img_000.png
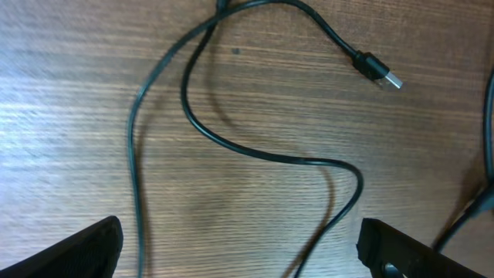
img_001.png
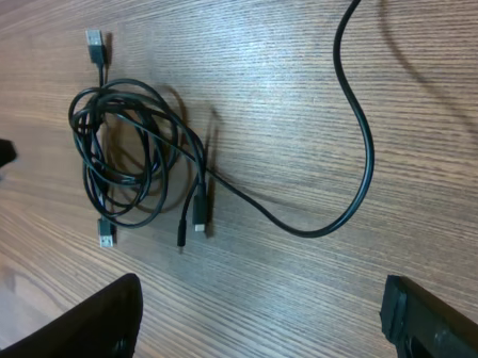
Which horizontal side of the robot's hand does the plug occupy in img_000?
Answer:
Right.
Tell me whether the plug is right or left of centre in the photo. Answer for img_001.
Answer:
Left.
